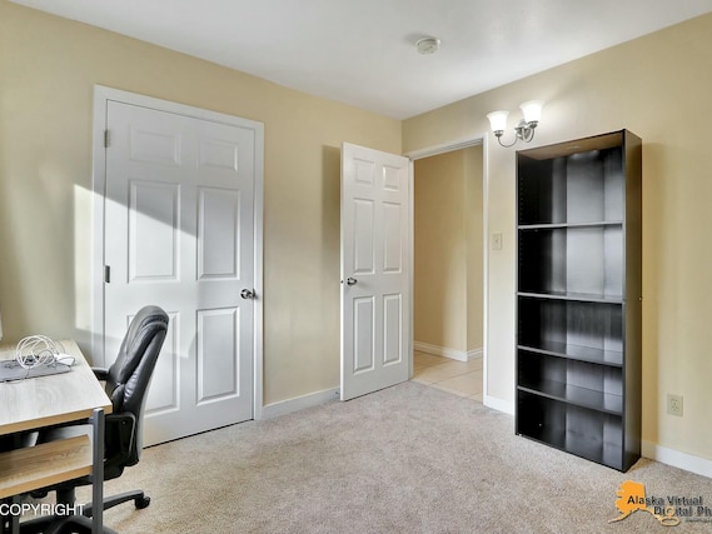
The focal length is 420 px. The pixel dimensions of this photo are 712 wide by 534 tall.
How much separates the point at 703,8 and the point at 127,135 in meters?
3.21

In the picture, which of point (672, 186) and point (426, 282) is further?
point (426, 282)

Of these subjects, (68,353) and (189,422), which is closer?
(68,353)

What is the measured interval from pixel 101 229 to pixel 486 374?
2.84 meters

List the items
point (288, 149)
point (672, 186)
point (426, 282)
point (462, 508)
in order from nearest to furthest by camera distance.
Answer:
point (462, 508)
point (672, 186)
point (288, 149)
point (426, 282)

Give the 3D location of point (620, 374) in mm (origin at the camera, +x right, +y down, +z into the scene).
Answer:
(1613, 658, 2592)

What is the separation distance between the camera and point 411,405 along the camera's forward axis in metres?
3.30

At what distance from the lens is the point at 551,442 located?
8.66 feet

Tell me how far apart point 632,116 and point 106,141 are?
121 inches

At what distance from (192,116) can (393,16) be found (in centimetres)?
138

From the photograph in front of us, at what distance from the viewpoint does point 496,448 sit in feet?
8.52

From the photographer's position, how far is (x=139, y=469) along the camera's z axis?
2.26m

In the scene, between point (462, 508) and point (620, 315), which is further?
point (620, 315)

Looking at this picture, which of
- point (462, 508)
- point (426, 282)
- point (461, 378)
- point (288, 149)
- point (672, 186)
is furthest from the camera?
point (426, 282)

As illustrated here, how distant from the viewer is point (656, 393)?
2.46m

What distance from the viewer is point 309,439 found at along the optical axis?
106 inches

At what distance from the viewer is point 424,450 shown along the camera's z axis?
2.55 m

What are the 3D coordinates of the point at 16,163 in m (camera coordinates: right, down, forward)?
(-1.74, -0.53, 2.12)

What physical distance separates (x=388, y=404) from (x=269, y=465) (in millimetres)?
1234

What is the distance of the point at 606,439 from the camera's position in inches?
103

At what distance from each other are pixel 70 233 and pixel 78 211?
0.13 meters

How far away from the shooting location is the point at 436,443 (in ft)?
8.70

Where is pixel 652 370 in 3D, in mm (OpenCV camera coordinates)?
(1722, 604, 2467)
